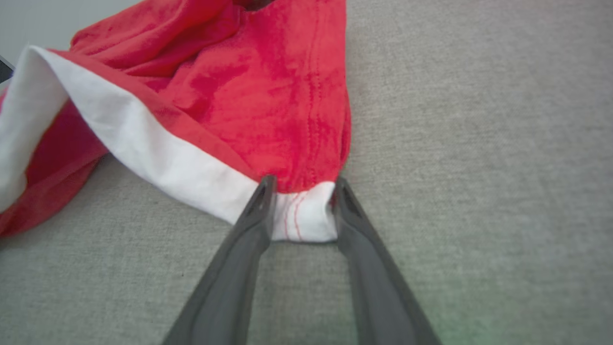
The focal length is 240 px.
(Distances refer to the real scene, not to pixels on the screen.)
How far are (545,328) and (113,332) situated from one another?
0.147m

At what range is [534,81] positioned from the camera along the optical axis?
10.4 cm

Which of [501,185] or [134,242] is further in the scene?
[134,242]

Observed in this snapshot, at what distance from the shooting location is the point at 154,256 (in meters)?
0.101

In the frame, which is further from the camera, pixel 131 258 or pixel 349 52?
pixel 349 52

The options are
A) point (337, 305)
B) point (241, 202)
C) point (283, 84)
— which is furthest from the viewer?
point (283, 84)

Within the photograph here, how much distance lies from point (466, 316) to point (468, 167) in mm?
52

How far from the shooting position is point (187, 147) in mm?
103

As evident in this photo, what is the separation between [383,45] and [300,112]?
7.5 cm

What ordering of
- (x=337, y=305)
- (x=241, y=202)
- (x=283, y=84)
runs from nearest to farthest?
(x=337, y=305)
(x=241, y=202)
(x=283, y=84)

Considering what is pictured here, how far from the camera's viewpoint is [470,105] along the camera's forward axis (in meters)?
0.104

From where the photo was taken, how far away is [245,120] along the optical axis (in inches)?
5.08

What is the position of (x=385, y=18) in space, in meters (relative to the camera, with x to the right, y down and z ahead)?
(0.055, -0.106, 0.159)

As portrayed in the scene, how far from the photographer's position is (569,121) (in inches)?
3.55

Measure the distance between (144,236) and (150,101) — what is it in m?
0.062

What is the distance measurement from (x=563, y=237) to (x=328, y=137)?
87 mm

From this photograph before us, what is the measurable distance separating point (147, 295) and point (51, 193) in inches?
3.68

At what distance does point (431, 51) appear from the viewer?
129 millimetres

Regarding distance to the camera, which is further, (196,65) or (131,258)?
(196,65)

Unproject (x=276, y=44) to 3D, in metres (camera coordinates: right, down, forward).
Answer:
(-0.019, -0.080, 0.145)

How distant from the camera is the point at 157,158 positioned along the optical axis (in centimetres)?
9.9

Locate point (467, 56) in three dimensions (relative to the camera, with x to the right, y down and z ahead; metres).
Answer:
(0.085, -0.061, 0.121)

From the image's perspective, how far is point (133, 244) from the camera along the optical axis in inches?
4.19
